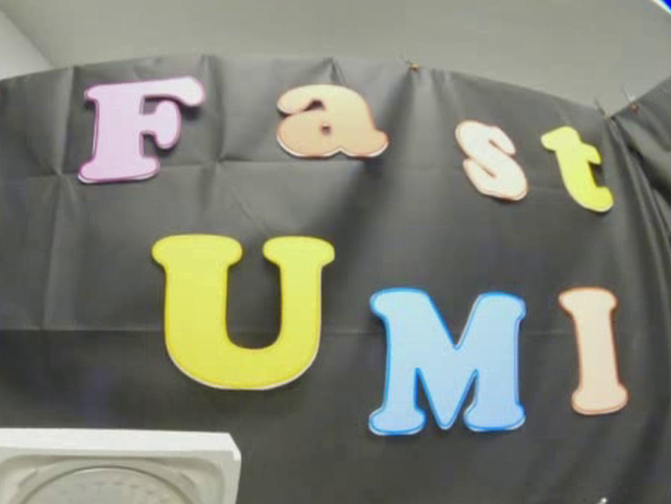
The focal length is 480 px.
I want to know how far the surface at (411, 475) is from the camera.
Answer: 34.3 inches
does the surface at (21, 347) sit closer to the lens than the surface at (437, 51) does
Answer: Yep
Assess if the surface at (89, 105) is at a larger distance from the camera than the surface at (107, 488).
Answer: Yep
Work out which of the surface at (492, 217) and the surface at (308, 34) is closer to the camera.
Answer: The surface at (492, 217)
